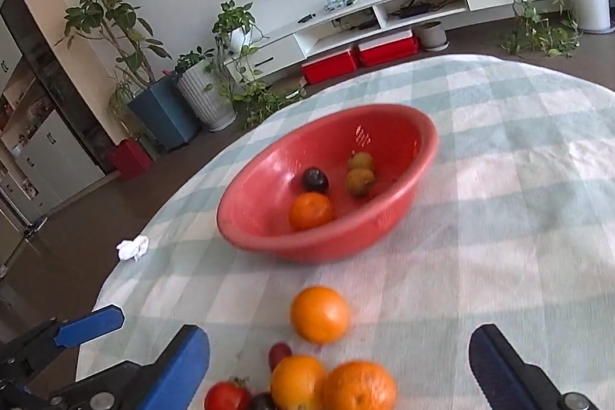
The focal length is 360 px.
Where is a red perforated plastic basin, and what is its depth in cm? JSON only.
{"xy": [399, 135], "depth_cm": 31.3}
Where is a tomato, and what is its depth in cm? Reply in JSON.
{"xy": [225, 402], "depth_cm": 19.7}
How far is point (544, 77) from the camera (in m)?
0.35
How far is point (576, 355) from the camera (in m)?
0.15
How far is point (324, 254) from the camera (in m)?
0.26
